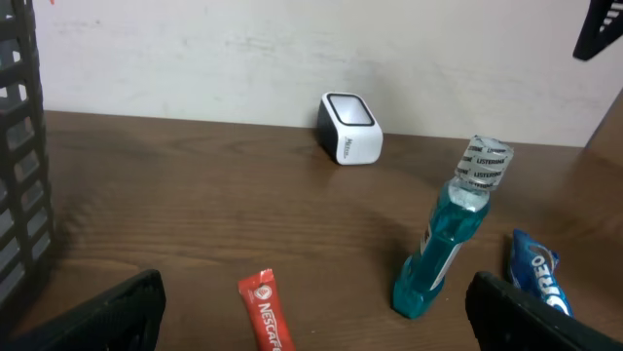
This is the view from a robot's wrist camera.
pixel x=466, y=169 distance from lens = 9.5 inches
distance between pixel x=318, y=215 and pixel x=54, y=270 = 10.7 inches
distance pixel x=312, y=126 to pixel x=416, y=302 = 17.0 inches
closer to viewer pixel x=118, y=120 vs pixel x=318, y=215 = Pixel x=318, y=215
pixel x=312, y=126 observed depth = 25.6 inches
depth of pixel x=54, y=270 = 10.7 inches
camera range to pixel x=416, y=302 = 11.4 inches
